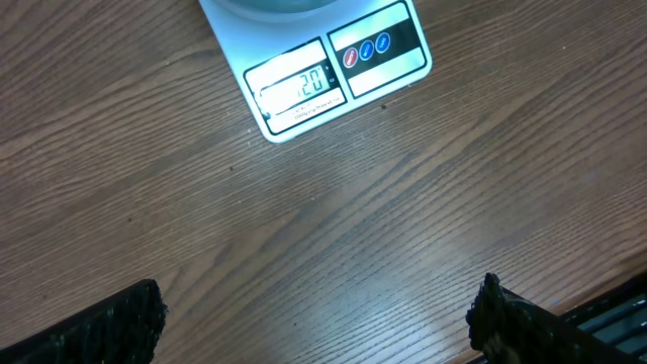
How much space is there between your fingertips and the white scale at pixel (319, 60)?
(a) 21.2 cm
(b) 13.1 cm
(c) 34.4 cm
(d) 55.7 cm
Answer: (a) 21.2 cm
